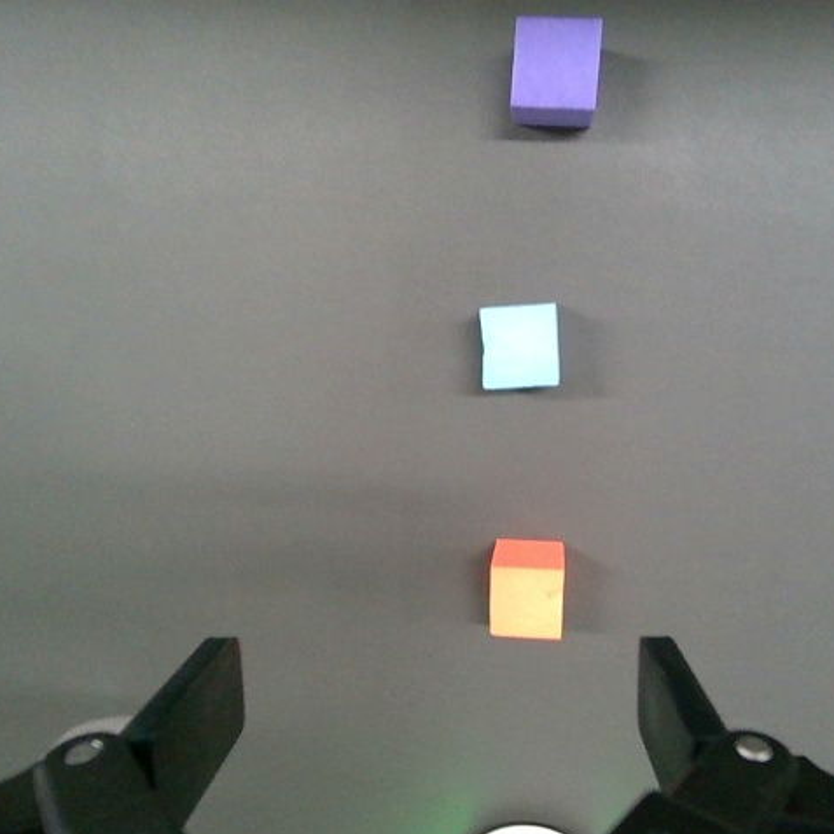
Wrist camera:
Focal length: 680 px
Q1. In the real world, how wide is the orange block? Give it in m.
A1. 0.062

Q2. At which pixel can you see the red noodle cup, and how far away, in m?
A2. no red noodle cup visible

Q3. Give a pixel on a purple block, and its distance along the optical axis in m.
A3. (556,70), 0.479 metres

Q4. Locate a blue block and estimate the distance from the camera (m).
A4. (520,345), 0.523 metres

